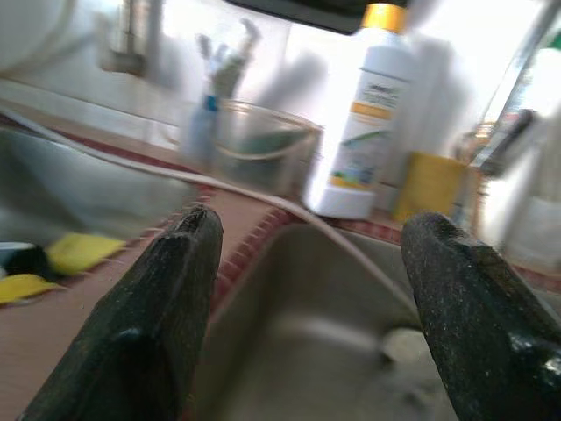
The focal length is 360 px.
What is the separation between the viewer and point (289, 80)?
0.473 metres

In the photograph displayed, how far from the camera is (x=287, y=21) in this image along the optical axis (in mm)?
454

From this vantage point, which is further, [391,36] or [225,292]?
[391,36]

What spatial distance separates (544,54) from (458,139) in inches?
4.59

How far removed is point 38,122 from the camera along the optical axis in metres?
0.513

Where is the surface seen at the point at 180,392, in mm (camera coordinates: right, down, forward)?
(-19, 35, 67)

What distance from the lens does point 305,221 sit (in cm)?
40.3

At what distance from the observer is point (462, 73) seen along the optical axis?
1.393 ft

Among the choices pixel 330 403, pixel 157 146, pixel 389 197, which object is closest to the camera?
pixel 330 403

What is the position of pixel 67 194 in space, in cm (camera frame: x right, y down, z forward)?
(-29.7, -1.5, 49.3)

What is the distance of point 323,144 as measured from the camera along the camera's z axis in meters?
0.402

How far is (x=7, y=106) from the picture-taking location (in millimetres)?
552

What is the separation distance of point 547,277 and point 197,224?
0.456 meters

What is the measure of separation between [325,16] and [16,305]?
1.349 ft

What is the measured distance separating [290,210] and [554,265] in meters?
0.308

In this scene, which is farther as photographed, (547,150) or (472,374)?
(547,150)

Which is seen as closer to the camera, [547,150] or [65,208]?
[547,150]

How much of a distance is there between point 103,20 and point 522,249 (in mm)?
571

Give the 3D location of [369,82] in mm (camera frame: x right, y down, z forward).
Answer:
(90, -124, 359)

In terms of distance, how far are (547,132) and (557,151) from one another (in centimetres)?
3.2

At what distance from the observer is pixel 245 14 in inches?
18.20

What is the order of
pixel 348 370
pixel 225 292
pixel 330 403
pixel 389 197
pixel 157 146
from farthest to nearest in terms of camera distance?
1. pixel 157 146
2. pixel 389 197
3. pixel 348 370
4. pixel 330 403
5. pixel 225 292

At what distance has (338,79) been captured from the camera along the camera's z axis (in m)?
0.393
